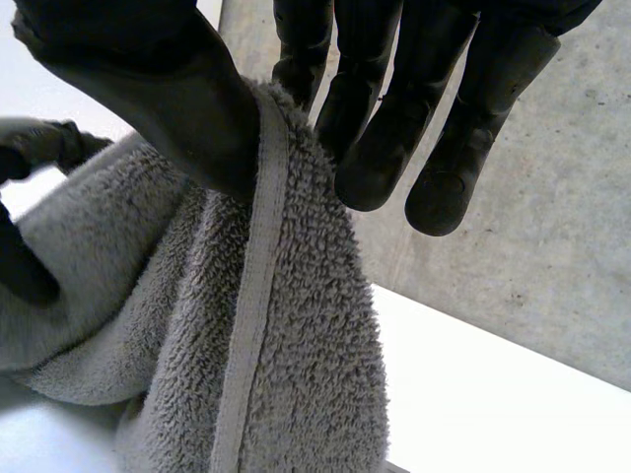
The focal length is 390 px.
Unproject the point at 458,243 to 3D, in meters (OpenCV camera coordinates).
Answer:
(0.258, 0.019, 0.682)

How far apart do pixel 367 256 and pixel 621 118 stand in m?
0.455

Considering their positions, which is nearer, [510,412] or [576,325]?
[510,412]

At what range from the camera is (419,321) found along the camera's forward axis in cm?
63.4

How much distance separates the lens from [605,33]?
544 millimetres

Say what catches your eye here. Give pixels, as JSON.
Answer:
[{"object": "hem", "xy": [258, 247]}, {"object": "towel", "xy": [287, 374]}]

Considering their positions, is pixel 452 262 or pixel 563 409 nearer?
pixel 563 409

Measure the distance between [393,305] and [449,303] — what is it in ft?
0.352

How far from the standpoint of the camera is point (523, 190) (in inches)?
24.38

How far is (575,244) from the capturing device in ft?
1.929

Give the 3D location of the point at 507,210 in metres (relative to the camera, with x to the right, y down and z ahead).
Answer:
(0.320, -0.038, 0.634)

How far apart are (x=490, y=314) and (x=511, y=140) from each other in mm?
293

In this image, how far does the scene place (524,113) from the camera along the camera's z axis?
1.994ft

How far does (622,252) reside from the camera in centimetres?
55.8

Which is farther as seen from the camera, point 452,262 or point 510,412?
point 452,262

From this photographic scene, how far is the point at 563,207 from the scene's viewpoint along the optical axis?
1.941 ft

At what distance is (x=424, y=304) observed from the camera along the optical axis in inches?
28.51

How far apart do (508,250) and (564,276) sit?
0.289 ft
